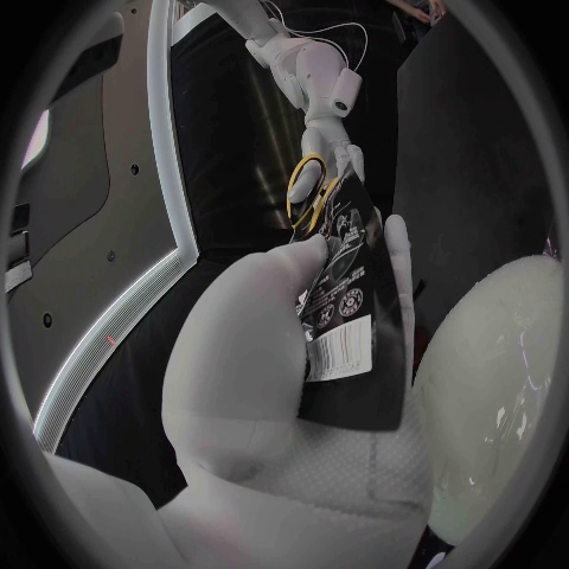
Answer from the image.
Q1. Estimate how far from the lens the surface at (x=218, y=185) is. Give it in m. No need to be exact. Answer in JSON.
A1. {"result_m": 1.1}

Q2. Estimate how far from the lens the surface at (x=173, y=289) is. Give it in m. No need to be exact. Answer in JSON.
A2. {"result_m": 1.2}

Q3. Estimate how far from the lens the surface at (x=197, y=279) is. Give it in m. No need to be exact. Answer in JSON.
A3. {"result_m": 1.3}

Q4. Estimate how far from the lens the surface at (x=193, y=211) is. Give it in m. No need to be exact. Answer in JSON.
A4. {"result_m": 1.3}

